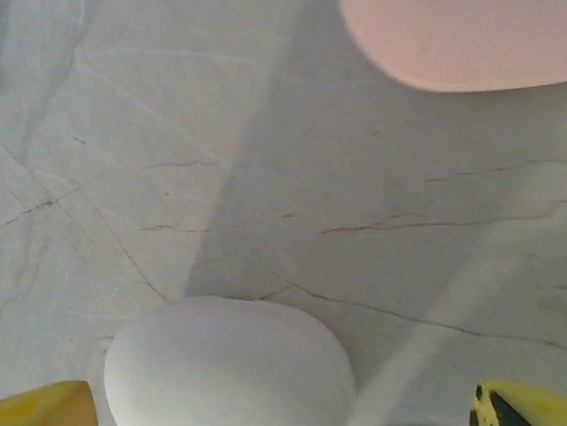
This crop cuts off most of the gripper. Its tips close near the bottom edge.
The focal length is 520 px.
forward distance from the fingertips along the gripper's axis to the white pebble case located at (229, 393) - 0.6 in.
sideways offset of the white pebble case located at (229, 393) from fingertips - Left 0.4 in.
